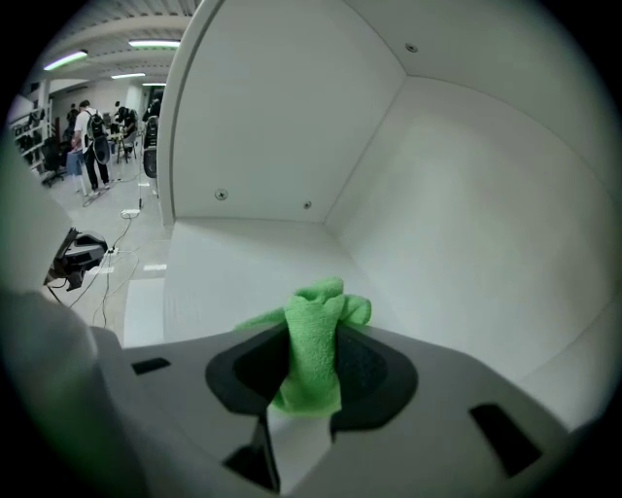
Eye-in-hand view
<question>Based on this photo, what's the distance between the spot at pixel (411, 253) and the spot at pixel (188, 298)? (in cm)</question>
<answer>24.5 cm</answer>
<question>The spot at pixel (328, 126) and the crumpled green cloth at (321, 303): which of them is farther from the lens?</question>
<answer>The spot at pixel (328, 126)</answer>
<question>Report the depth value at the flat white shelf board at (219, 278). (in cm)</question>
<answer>12.4 cm</answer>
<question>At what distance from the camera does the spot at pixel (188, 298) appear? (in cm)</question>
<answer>9.9 cm</answer>
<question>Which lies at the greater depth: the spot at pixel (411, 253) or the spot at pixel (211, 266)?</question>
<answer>The spot at pixel (411, 253)</answer>
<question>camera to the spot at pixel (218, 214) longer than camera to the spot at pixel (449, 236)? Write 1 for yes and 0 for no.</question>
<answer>1</answer>
